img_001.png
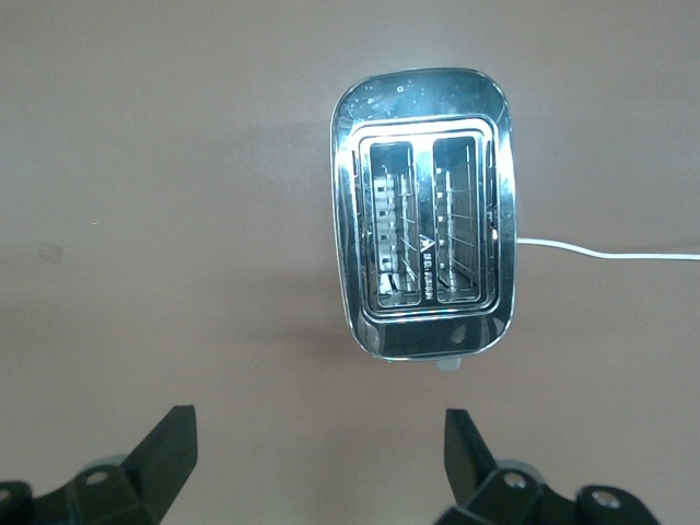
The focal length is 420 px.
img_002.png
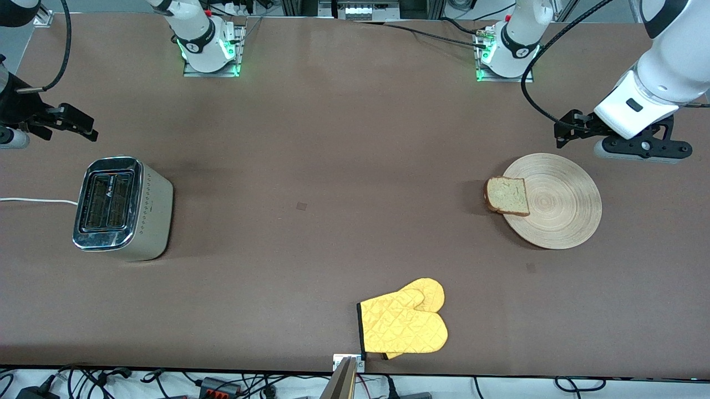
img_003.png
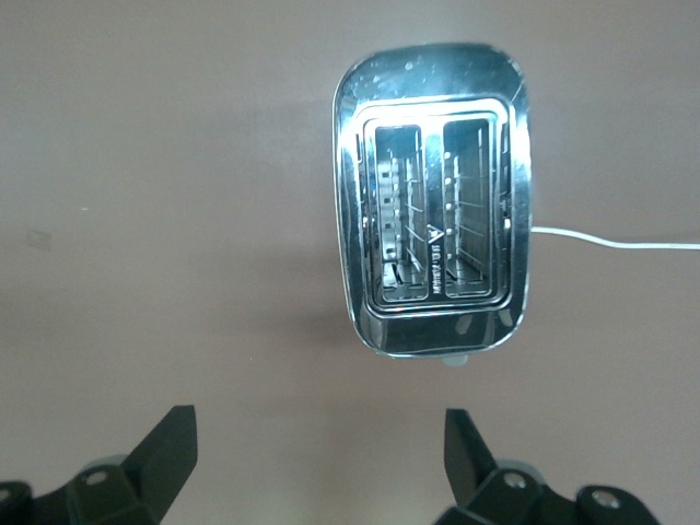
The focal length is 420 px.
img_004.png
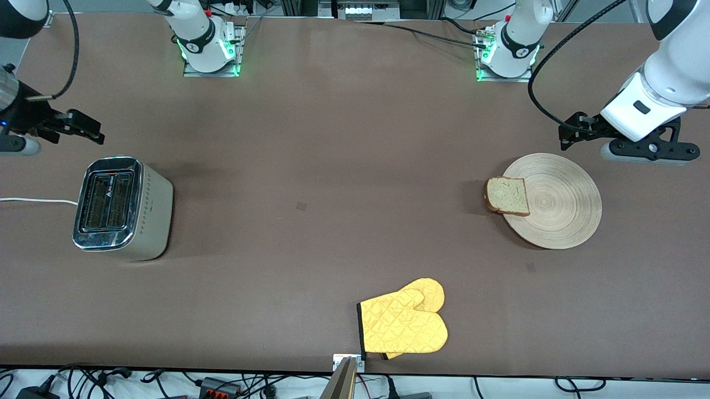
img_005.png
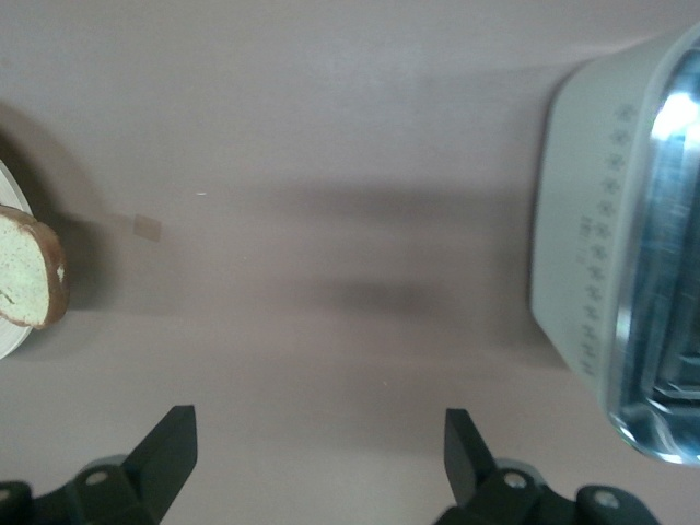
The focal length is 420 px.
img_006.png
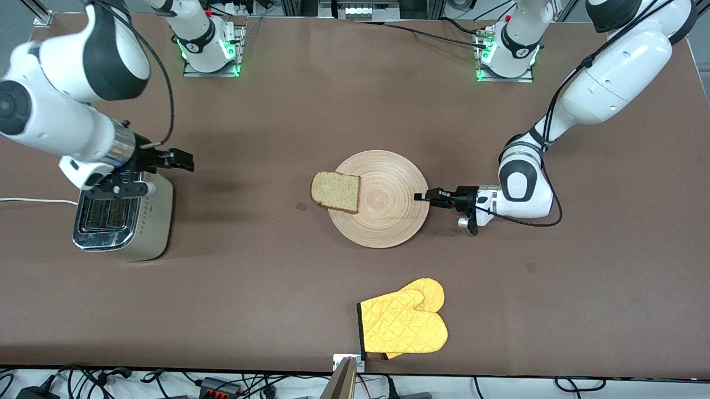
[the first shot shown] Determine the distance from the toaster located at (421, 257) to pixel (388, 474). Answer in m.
0.385

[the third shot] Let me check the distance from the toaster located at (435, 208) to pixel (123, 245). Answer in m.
0.404

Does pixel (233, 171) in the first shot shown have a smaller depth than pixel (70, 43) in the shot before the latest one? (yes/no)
No.

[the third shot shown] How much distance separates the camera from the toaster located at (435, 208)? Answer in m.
0.336

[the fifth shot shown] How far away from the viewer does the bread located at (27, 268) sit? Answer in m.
0.392

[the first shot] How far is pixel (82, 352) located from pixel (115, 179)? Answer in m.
0.241

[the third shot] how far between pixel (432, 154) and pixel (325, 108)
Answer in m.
0.216

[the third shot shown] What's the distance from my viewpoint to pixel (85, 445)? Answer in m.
0.584

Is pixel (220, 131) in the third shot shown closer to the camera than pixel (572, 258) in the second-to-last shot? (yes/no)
No.

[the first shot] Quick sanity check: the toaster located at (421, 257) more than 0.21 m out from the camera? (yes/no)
Yes.

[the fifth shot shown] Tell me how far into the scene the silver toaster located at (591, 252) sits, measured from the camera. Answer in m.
0.269

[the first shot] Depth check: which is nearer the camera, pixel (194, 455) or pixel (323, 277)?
pixel (194, 455)

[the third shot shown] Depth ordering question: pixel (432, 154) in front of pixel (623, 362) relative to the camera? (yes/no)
Yes.

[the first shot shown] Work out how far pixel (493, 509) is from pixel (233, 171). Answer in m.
0.507

